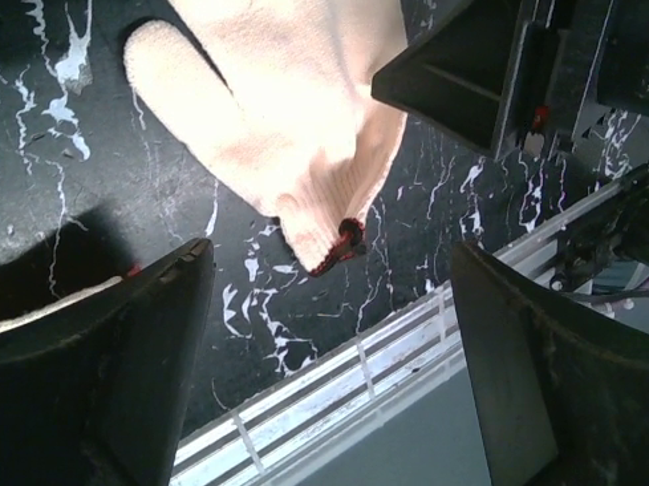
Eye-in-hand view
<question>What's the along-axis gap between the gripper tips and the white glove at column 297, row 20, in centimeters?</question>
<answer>11.9</answer>
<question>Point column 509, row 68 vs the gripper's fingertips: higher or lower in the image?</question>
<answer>higher</answer>
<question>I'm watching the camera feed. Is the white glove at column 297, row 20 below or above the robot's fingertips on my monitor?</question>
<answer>above</answer>
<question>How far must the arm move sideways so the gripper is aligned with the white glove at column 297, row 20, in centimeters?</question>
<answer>1.6 left</answer>
